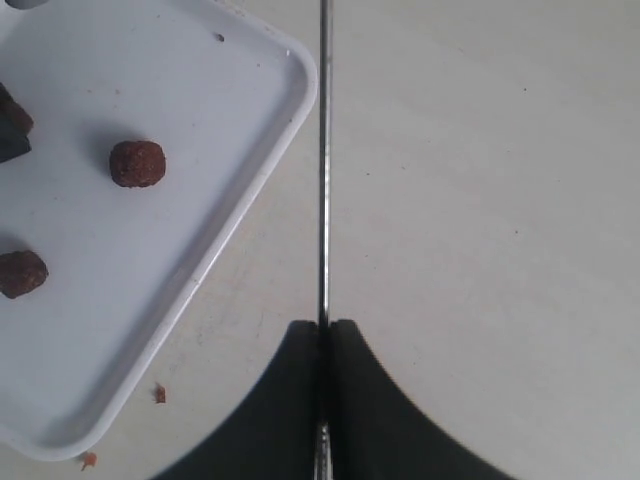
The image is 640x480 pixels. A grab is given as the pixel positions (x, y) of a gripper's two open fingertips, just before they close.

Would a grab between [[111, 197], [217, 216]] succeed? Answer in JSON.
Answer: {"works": false, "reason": "slips"}

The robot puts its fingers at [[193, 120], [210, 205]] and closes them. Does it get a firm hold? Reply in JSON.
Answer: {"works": false, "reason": "misses"}

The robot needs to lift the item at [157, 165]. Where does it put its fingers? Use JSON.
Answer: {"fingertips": [[98, 170], [187, 167]]}

